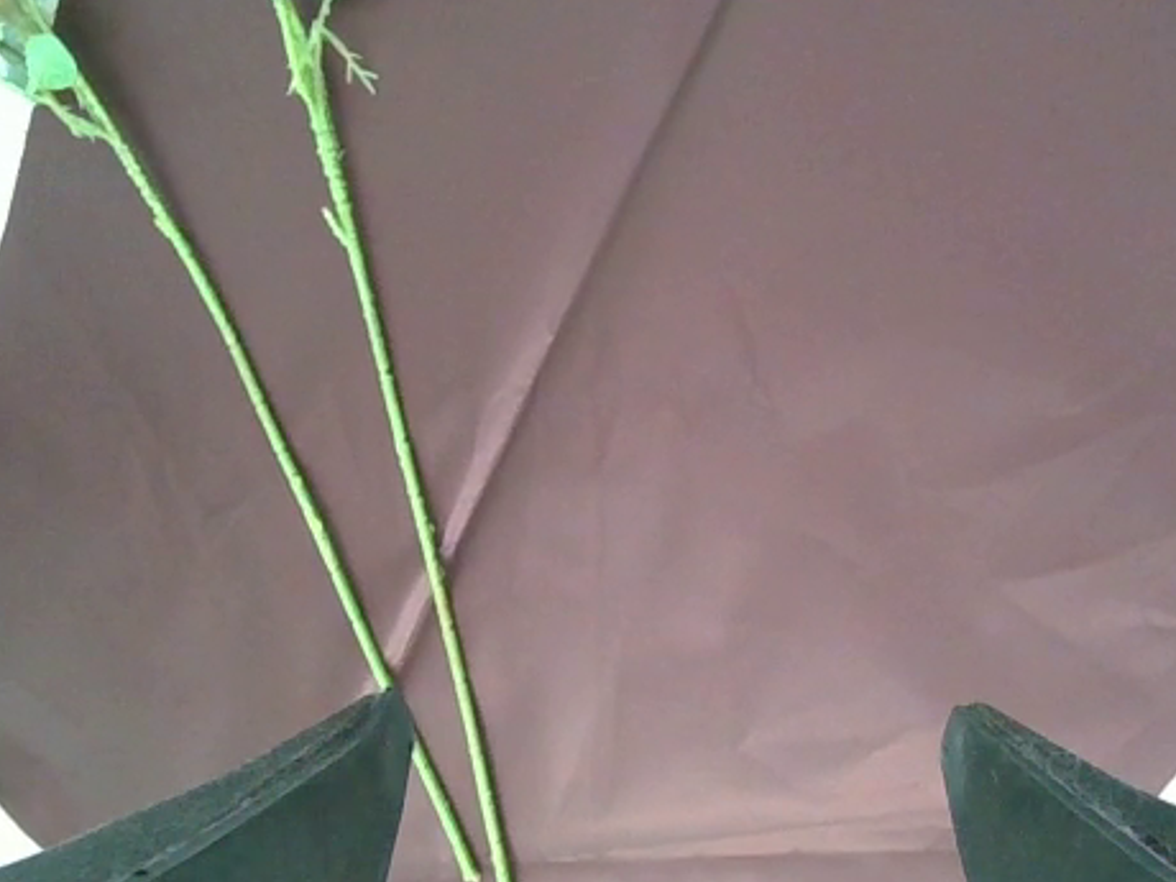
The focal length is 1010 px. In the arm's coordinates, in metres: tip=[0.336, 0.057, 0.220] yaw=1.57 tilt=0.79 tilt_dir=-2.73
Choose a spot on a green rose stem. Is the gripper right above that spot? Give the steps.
Green rose stem: at (302, 44)
Spot straight below the gripper: (912, 557)
Error right in the image ≈ -0.228 m
Error up in the image ≈ 0.186 m
Image right, in the arm's axes = (cos(yaw), sin(yaw)) = (cos(1.57), sin(1.57)) = (0.001, 1.000)
Image up, in the arm's axes = (-sin(yaw), cos(yaw)) = (-1.000, 0.001)
Move = error right · image right + error up · image up = -0.228 · (0.001, 1.000) + 0.186 · (-1.000, 0.001) = (-0.186, -0.228) m
Target = tip + move = (0.336, 0.057) + (-0.186, -0.228) = (0.150, -0.171) m
Length of the move = √((-0.186)² + (-0.228)²) = 0.294 m
Lined up (within 0.02 m)? 0.294 ≥ 0.02, so no
